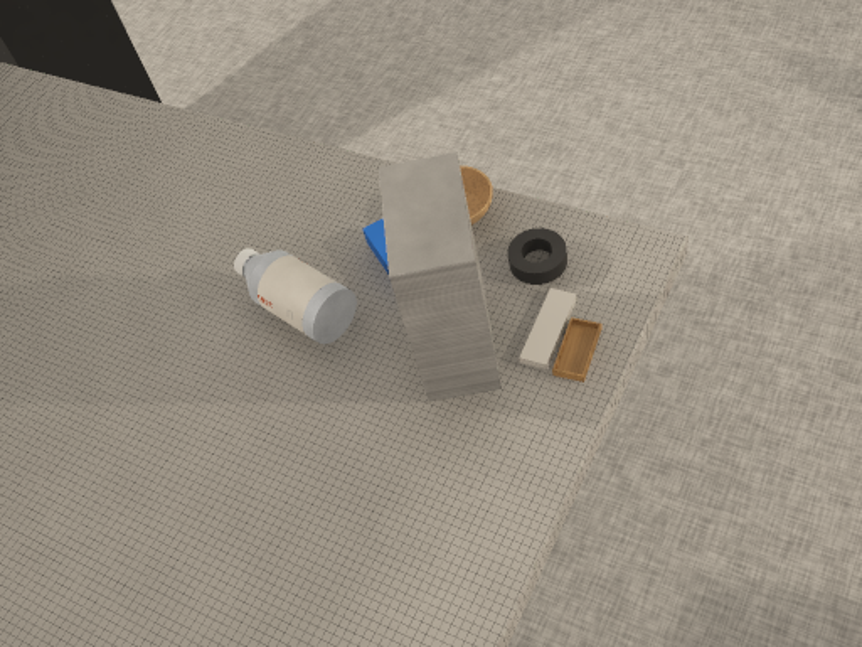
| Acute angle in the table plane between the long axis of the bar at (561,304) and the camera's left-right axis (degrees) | 66 |
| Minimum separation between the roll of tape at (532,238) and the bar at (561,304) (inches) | 0.5 |
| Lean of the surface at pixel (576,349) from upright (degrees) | 90 |
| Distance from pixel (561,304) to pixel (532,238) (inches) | 3.4 |
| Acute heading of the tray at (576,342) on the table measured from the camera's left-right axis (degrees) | 69 |
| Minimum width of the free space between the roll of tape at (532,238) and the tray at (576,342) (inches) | 2.3 |
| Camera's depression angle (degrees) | 52 |
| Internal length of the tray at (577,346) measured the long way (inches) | 2.4 |
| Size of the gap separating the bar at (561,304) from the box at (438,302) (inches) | 0.9 |
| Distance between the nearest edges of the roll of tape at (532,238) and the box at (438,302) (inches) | 1.3 |
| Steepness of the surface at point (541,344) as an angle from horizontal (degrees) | 0 |
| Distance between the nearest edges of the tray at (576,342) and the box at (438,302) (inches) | 2.0 |
